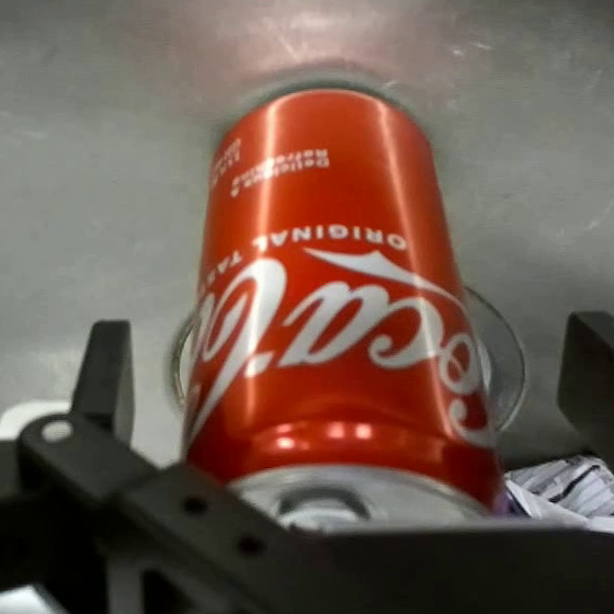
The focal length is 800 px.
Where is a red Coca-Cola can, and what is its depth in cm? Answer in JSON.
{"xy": [337, 425], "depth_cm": 12.6}
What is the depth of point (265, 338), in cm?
14.1
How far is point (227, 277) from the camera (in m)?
0.159
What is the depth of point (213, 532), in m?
0.083
